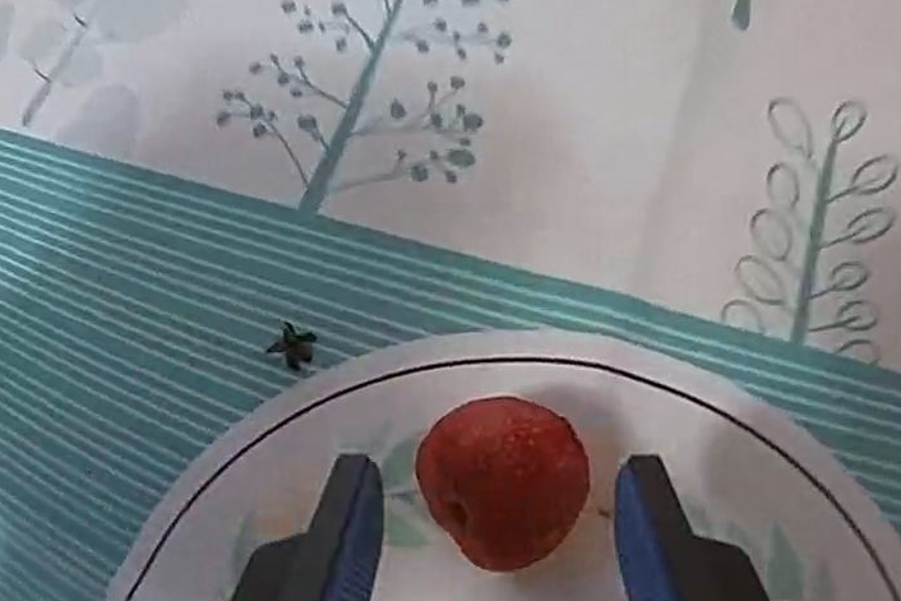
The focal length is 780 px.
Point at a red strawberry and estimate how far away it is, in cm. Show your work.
Pixel: (504, 480)
Edges: (451, 413), (561, 541)
Span in pixels = sqrt((561 - 451)^2 + (541 - 413)^2) = 169 px
Actual span ≈ 3.3 cm
Depth = focal length * actual span / span in pixels = 780 * 3.3 / 169 = 15.2 cm
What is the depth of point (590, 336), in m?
0.177
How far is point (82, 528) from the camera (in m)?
0.176
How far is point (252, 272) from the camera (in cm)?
19.8
